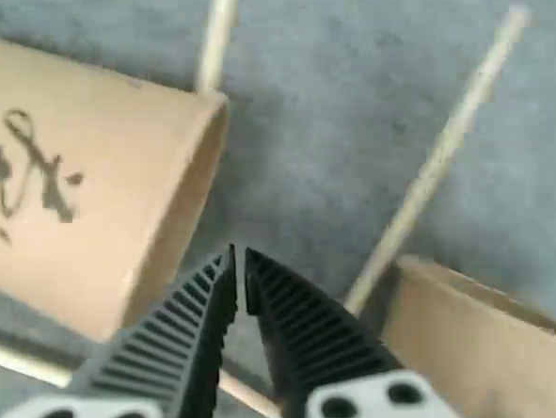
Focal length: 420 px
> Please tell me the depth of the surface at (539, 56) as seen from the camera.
Somewhere near 0.213 m.
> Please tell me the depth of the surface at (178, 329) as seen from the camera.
Somewhere near 0.098 m.
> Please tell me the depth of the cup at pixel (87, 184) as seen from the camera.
Somewhere near 0.100 m.
